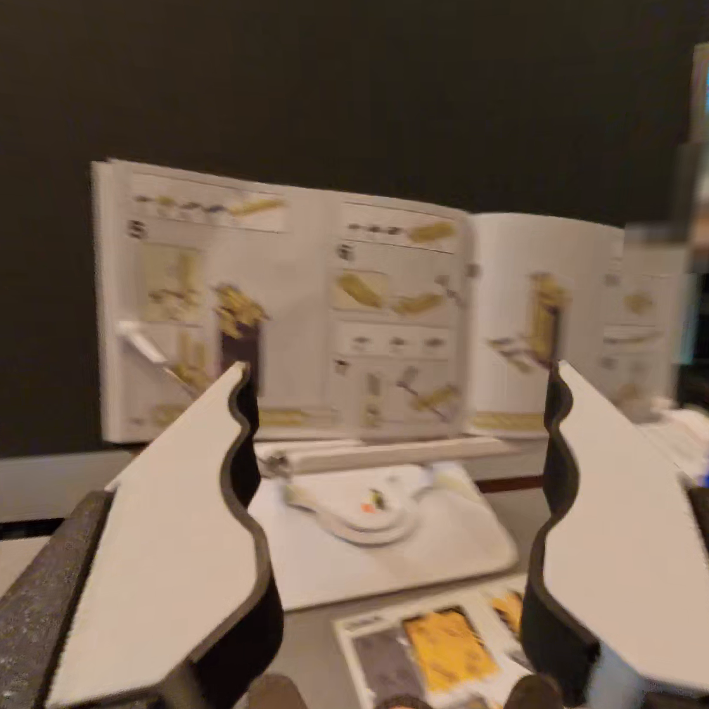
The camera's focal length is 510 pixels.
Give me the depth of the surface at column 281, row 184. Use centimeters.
Around 25.8 centimeters.
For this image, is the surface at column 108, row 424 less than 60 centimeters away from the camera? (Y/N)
Y
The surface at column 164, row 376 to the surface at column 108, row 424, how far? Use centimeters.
Straight line: 3.4 centimeters.
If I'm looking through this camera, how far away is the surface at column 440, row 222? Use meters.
0.281 meters, roughly.
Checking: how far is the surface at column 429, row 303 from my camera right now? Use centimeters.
Looks like 28.0 centimeters.
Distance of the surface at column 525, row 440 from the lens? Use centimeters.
Maybe 29.8 centimeters.
